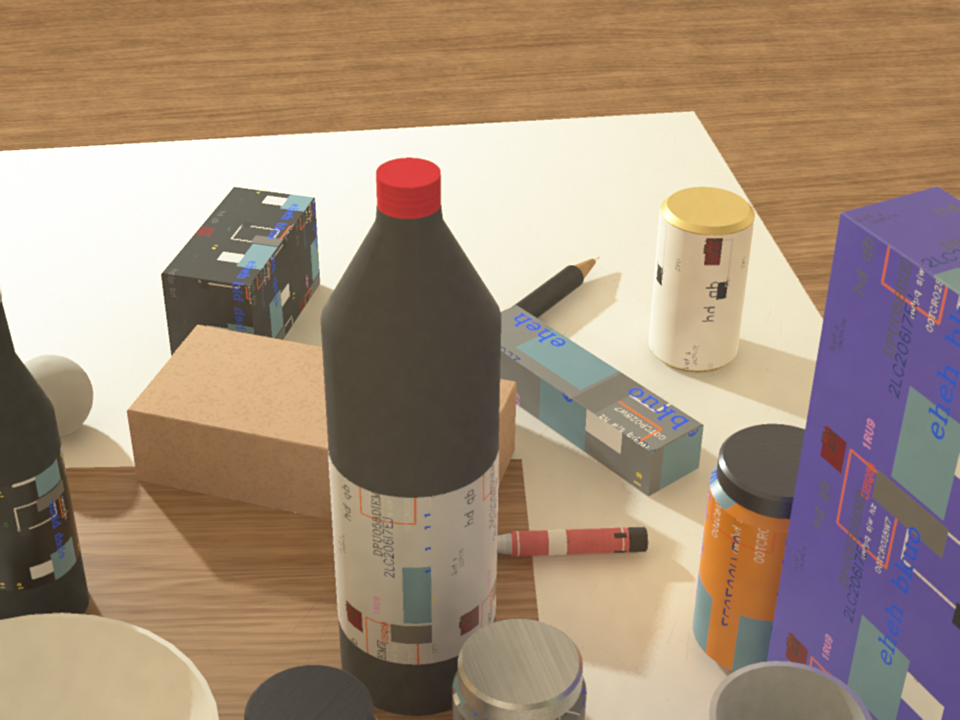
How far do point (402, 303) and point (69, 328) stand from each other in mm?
528

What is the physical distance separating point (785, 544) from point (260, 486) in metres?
0.35

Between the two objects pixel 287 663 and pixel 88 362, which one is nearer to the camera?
pixel 287 663

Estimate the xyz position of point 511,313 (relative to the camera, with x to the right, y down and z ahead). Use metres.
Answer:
(0.023, -0.034, 1.098)

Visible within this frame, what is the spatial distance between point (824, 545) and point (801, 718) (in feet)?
0.28

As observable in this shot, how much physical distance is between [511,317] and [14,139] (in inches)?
81.19

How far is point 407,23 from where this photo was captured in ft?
11.14

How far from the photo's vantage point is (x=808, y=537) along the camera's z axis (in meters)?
0.75

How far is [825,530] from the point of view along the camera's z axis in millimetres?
736

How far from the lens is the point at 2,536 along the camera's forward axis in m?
0.83

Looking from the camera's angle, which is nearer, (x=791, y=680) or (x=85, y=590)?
(x=791, y=680)

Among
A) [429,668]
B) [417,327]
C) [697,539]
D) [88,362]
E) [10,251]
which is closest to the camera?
[417,327]

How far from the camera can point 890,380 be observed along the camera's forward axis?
0.66 meters

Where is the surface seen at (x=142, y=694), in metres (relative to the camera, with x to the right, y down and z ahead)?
(-0.181, 0.179, 0.810)

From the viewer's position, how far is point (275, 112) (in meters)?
3.01

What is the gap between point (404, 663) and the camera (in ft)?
2.65

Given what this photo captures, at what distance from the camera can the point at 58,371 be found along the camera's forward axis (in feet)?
3.29

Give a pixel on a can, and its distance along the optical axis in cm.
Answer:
(700,278), 105.5 cm
